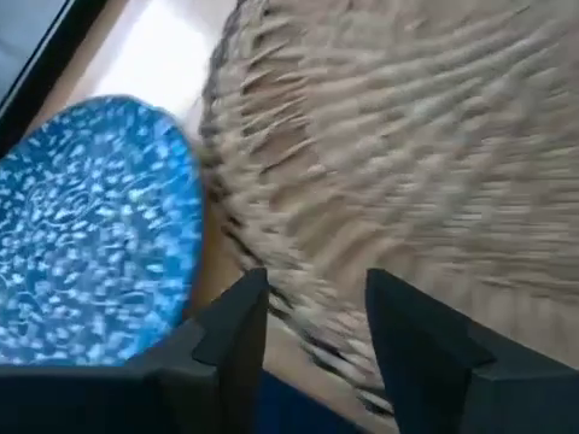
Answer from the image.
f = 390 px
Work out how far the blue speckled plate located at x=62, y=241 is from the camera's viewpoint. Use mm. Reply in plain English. The range from the camera to the blue speckled plate located at x=62, y=241 is 254 mm.
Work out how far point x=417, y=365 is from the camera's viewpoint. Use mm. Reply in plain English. The range from the camera to point x=417, y=365 is 76 mm.
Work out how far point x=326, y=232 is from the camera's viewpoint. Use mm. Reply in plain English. The range from the camera to point x=326, y=232 is 187 mm.
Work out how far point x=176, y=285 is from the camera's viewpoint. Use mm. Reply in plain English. The range from the camera to point x=176, y=285 is 193 mm.
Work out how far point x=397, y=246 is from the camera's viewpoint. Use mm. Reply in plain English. The range from the camera to point x=397, y=246 is 172 mm.
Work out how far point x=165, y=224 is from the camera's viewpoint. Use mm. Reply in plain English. The range from the camera to point x=165, y=224 is 220 mm.
